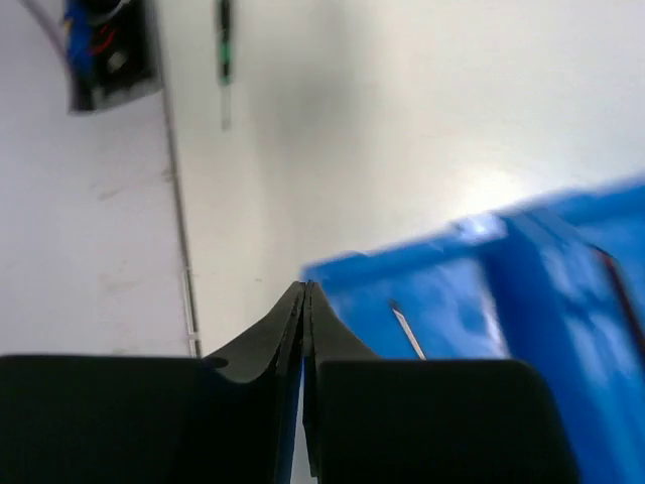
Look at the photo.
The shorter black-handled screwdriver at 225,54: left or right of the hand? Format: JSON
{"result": "left"}
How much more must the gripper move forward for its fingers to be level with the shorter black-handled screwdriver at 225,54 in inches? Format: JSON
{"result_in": 12.3}
